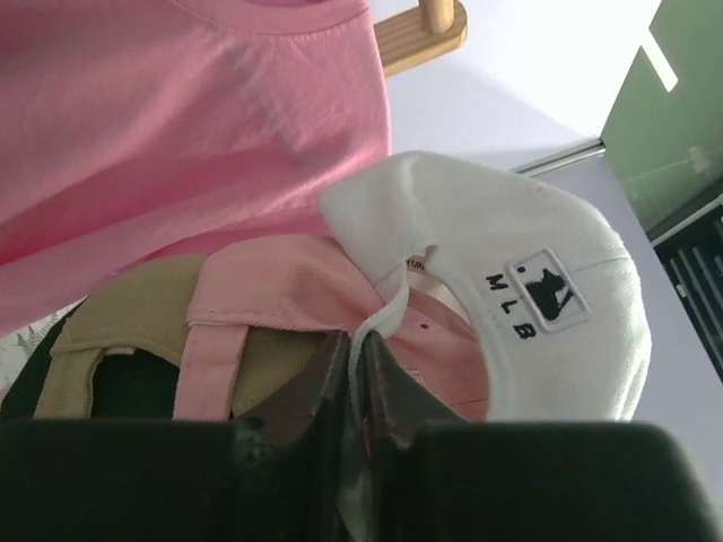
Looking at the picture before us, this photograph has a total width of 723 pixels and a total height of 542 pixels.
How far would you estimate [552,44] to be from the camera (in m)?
0.627

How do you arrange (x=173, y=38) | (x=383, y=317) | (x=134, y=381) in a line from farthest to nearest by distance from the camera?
(x=173, y=38) > (x=134, y=381) > (x=383, y=317)

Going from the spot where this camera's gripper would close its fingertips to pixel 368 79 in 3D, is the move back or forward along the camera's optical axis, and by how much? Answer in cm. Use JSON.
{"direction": "forward", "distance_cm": 15.2}

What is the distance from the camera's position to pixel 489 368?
0.141 m

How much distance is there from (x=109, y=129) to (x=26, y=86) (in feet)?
0.167

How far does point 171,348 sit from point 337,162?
0.201m

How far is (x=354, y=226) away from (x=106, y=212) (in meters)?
0.266

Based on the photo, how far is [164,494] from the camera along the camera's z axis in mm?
30

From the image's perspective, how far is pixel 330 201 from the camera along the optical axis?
0.595ft

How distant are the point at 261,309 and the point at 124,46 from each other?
226 millimetres

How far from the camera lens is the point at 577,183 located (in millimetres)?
900

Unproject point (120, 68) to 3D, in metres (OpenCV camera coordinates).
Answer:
(-0.157, -0.134, 0.279)

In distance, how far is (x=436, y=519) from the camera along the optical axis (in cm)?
3.0

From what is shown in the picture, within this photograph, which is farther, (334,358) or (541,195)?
(541,195)

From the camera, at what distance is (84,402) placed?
15.6 centimetres

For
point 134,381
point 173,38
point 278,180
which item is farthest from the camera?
point 278,180

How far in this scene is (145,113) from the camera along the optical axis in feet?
0.978

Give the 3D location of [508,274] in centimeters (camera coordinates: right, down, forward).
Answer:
(5.1, -0.1, 15.6)

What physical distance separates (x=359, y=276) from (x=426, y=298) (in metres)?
0.026

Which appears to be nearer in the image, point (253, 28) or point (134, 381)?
point (134, 381)

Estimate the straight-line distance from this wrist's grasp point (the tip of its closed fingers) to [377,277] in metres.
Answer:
0.023

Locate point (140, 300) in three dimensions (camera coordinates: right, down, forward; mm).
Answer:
(-91, 10, 178)

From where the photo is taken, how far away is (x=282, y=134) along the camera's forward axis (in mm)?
314

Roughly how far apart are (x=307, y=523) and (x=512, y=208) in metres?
0.140

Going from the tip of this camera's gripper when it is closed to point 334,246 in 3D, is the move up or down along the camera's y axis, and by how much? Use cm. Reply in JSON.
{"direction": "up", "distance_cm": 3.1}

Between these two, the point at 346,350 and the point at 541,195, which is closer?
the point at 346,350

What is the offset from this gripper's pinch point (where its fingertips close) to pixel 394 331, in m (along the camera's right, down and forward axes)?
(0.014, 0.000, 0.004)
